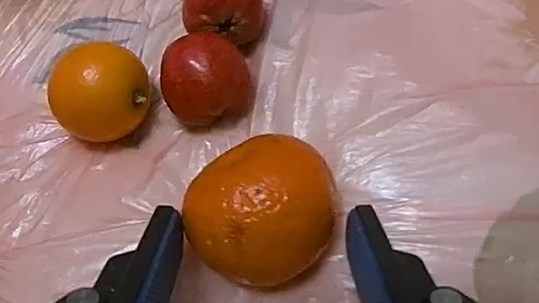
Starting from the bumpy orange at (258, 210), which way in the image do you go to reach the red fruit at (203, 77): up or down? Answer: up
The red fruit at (203, 77) wider than 2 inches? (Y/N) Answer: N
With fingers that open to 3.3 inches, is the bumpy orange at (258, 210) narrow enough for the gripper to close around it? (Y/N) Answer: Y
